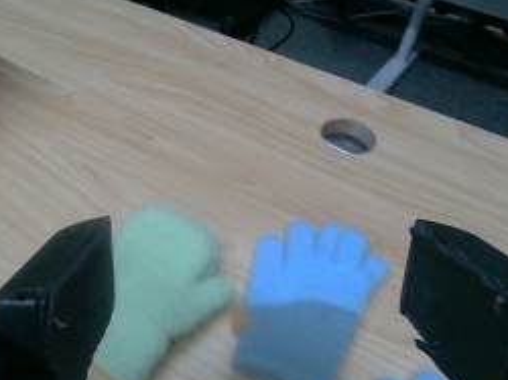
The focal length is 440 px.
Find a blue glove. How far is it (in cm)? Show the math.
Location: (318, 275)
Opposite edges: (250, 281), (353, 324)
Span in the image = √((353 − 250)² + (324 − 281)²) = 112 px
Physical span ≈ 6.9 cm
Depth = focal length × physical span ÷ span in the image = 440 × 6.9 ÷ 112 = 27.1 cm
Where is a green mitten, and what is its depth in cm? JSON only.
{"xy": [171, 289], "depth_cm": 26.8}
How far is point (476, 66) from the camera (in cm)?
161.3
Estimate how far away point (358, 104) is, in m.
0.43
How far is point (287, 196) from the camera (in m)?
0.35
